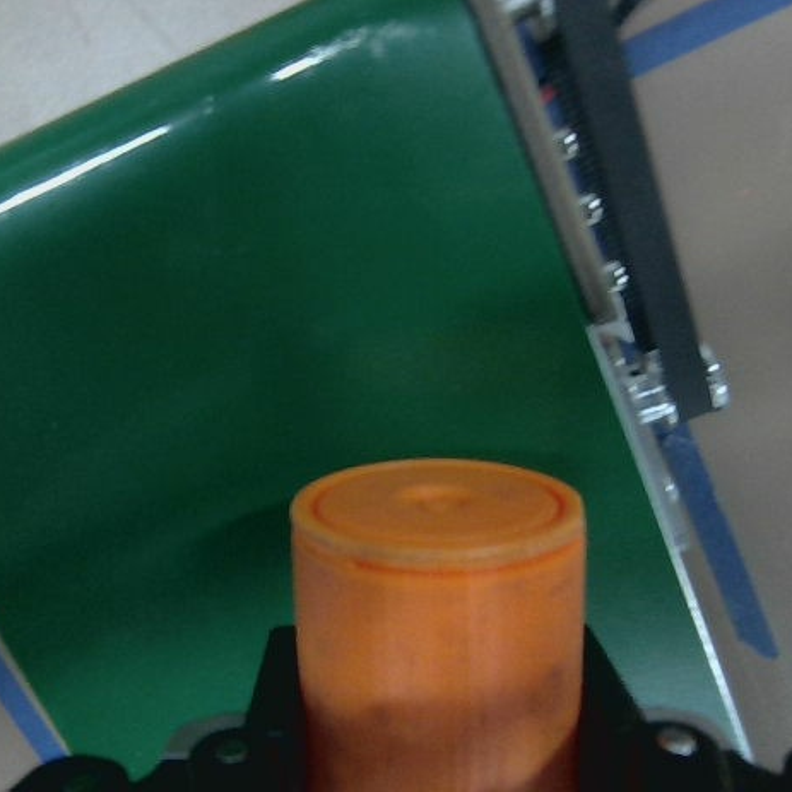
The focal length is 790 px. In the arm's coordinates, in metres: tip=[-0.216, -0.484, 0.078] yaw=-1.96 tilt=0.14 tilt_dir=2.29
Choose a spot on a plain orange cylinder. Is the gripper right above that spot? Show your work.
Plain orange cylinder: pixel (438, 568)
Going straight down, the gripper lands at: (426, 622)
Error right in the picture ≈ 0.001 m
Error up in the picture ≈ 0.040 m
Picture right, in the arm's axes = (cos(yaw), sin(yaw)) = (cos(-1.96), sin(-1.96)) = (-0.379, -0.925)
Picture up, in the arm's axes = (-sin(yaw), cos(yaw)) = (0.925, -0.379)
Move = error right × picture right + error up × picture up = 0.001 × (-0.379, -0.925) + 0.040 × (0.925, -0.379) = (0.037, -0.016) m
Goal = tip + move = (-0.216, -0.484) + (0.037, -0.016) = (-0.179, -0.500) m
Distance to move = √(0.037² + (-0.016)²) = 0.040 m
Lined up (within 0.02 m)? 0.040 ≥ 0.02, so no
